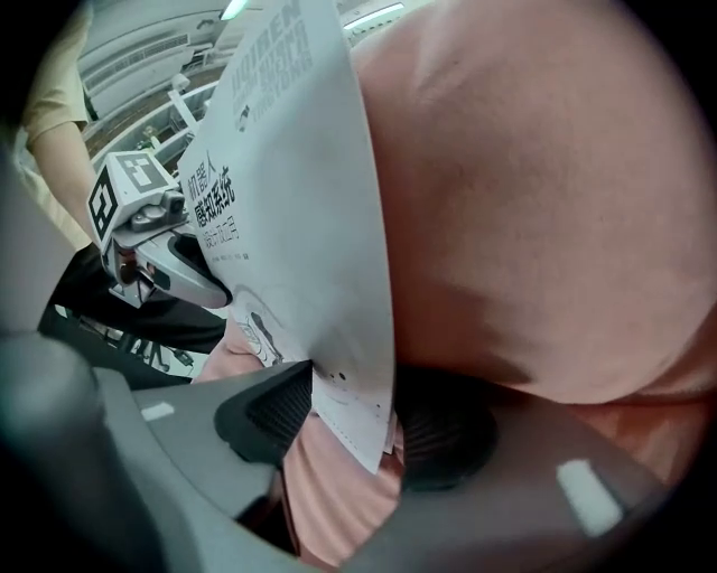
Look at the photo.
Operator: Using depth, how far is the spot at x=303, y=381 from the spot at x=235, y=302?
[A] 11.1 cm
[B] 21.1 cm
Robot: A
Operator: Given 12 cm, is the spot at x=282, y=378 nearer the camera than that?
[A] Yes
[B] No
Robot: A
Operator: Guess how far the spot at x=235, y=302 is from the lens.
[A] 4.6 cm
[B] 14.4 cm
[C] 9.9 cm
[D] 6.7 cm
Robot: B
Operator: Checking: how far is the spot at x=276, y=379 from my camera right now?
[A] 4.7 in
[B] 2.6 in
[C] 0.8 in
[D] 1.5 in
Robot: B
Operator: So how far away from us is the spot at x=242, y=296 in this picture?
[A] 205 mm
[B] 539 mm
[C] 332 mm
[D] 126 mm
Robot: D
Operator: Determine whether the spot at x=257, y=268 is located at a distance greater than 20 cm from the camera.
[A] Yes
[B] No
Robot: B
